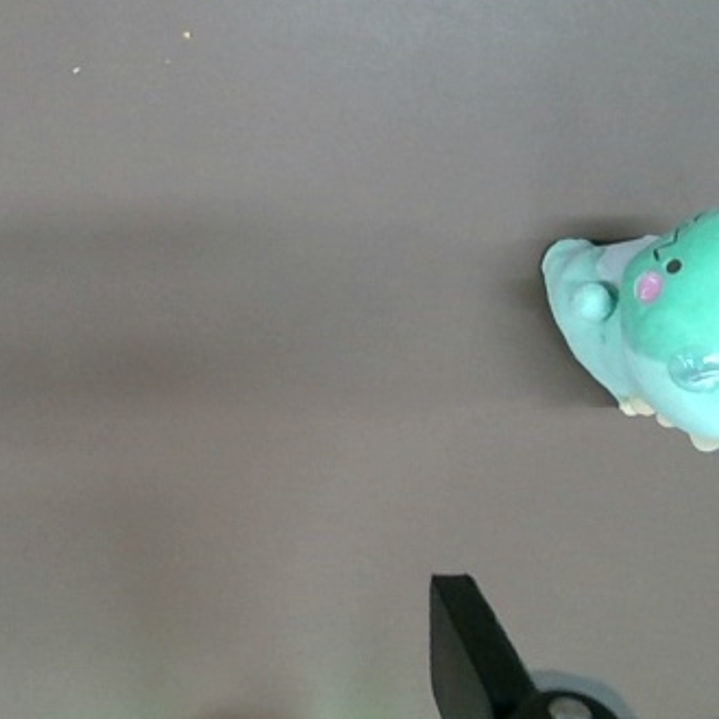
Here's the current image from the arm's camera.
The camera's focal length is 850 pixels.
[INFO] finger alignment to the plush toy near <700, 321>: 251 millimetres to the right and 11 millimetres up
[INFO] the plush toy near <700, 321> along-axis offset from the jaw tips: 267 millimetres
